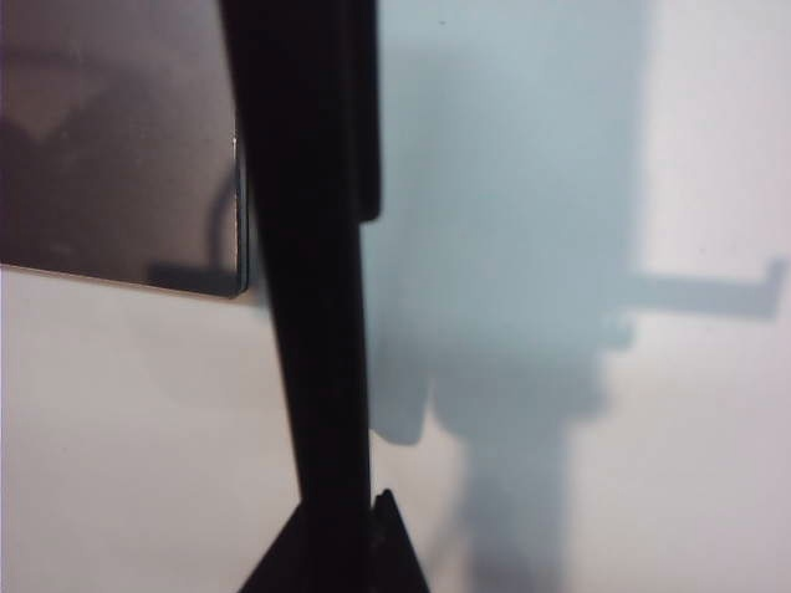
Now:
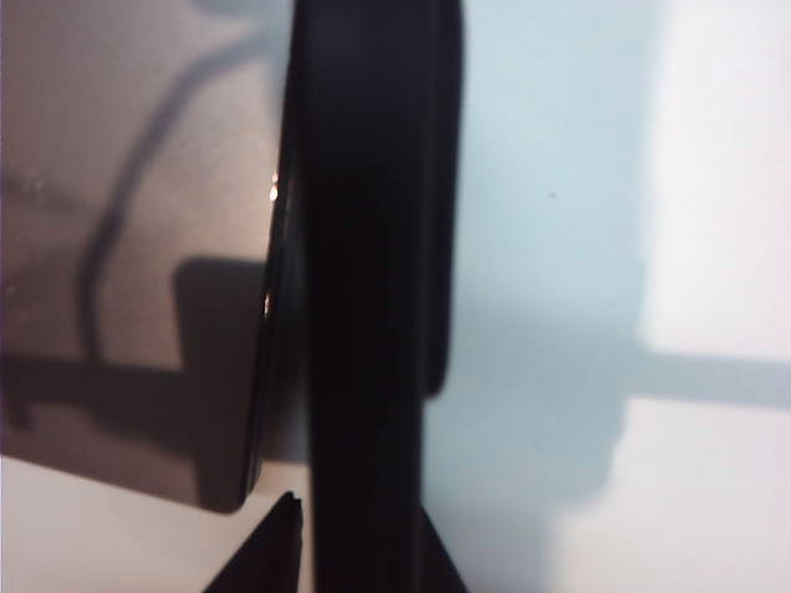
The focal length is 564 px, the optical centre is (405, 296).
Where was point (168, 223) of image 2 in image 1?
[161, 72]
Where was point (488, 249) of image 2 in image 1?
[399, 79]
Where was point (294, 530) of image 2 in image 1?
on the gripper
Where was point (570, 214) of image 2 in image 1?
[454, 42]
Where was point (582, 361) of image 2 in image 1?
[482, 162]
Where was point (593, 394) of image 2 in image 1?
[495, 190]
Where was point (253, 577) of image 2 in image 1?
on the gripper
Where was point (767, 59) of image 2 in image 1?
out of view
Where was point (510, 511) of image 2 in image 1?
[447, 302]
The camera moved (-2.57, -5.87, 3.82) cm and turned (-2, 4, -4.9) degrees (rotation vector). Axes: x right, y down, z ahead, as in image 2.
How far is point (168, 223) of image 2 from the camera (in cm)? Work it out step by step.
Match in image 1: (161, 72)
Lens distortion: small
Without the rotation = (161, 72) rotated by (2, -4, 4.9) degrees = (131, 18)
Disparity in y = 18 − 223 = -205 px
Pixels from centre = 18 − 296 = -278 px
Depth = (focal length × move down − pixels from centre × move ahead) / disparity = (564 × (-5.87) − (-278) × 3.82) / (-205) = (-3310.68 − (-1061.96)) / (-205) = -2248.72 / (-205) = 11.0 cm
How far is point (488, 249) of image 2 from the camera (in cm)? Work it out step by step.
Match in image 1: (399, 79)
Lens distortion: small
Without the rotation = (399, 79) rotated by (2, -4, 4.9) degrees = (379, 54)
Disparity in y = 54 − 249 = -195 px
Pixels from centre = 54 − 296 = -242 px
Depth = (focal length × move down − pixels from centre × move ahead) / disparity = (564 × (-5.87) − (-242) × 3.82) / (-195) = (-3310.68 − (-924.44)) / (-195) = -2386.24 / (-195) = 12.2 cm
